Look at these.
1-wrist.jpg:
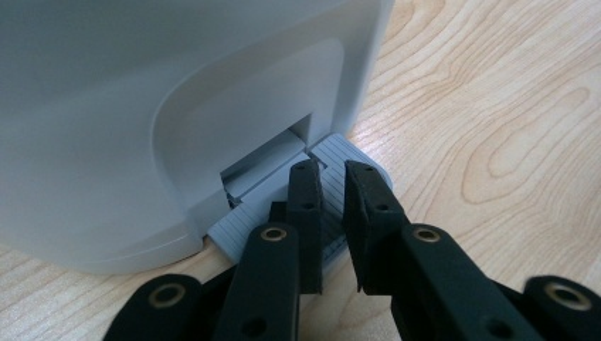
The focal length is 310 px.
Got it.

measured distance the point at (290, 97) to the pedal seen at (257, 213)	3.8 centimeters
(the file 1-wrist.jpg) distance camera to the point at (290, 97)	9.3 centimeters
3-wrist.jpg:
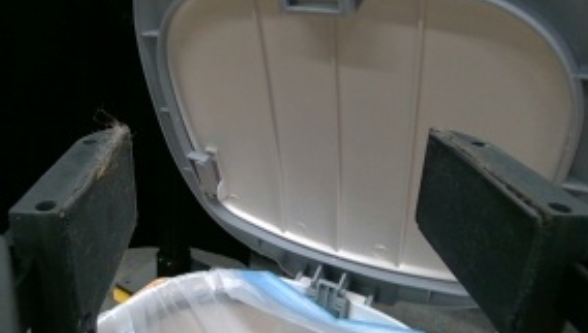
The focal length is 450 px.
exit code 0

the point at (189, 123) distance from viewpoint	23.8 centimeters
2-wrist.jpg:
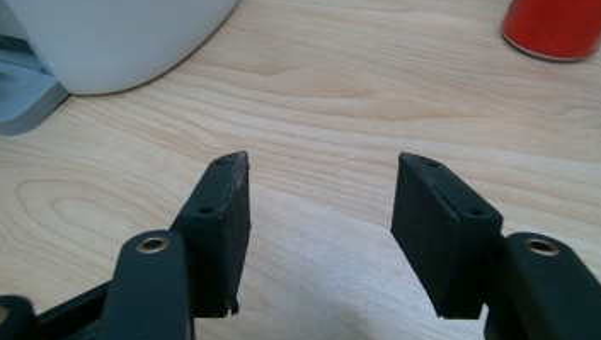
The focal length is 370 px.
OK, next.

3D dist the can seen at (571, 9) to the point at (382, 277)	18.0 centimeters
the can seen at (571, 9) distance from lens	19.9 centimeters
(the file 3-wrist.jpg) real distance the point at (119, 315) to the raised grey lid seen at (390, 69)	17.9 centimeters
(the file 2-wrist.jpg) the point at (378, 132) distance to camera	18.4 centimeters
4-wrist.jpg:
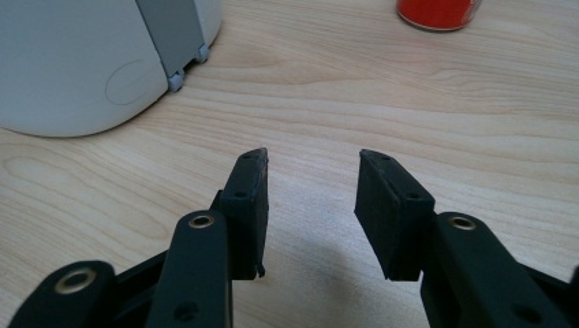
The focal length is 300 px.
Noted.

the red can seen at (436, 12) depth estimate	19.9 centimeters
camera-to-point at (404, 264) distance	7.8 centimeters
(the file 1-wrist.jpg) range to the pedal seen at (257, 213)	9.7 centimeters
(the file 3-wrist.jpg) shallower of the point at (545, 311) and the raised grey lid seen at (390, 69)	the point at (545, 311)
